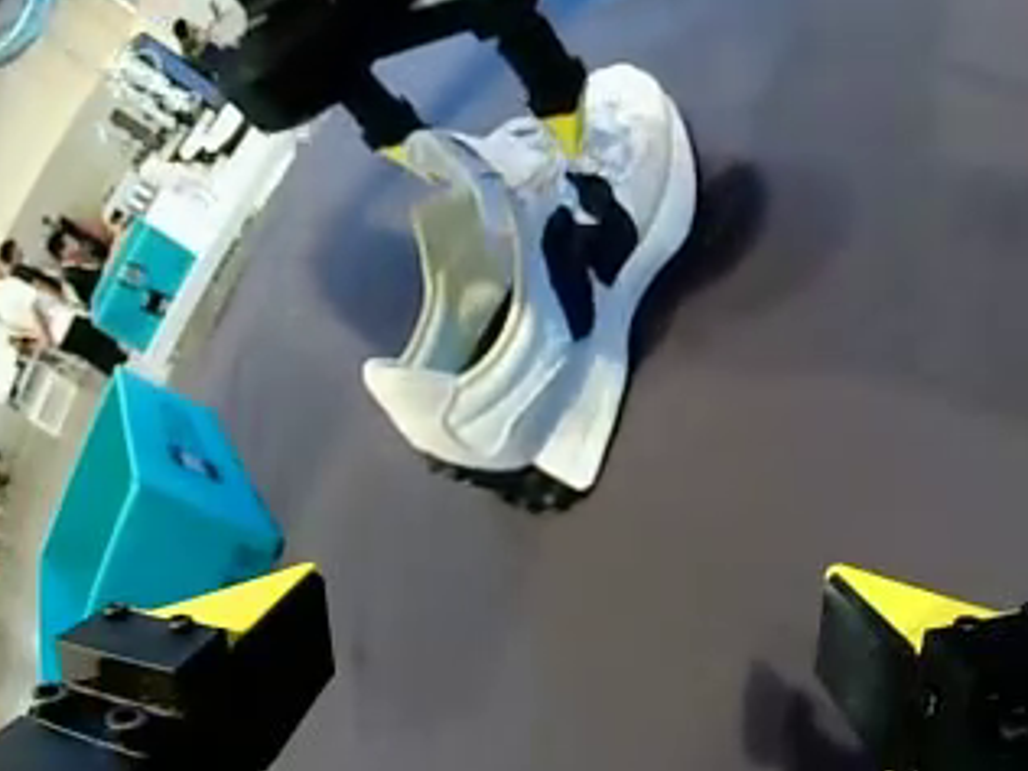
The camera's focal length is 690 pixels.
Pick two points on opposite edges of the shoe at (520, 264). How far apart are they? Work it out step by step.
Actual size ≈ 13.3 cm
Edges: (413, 225), (636, 307)
Size in pixels = √((636 - 413)² + (307 - 225)²) = 238 px
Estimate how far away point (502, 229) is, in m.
0.341
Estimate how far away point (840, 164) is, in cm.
35.3
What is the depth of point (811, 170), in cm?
36.4
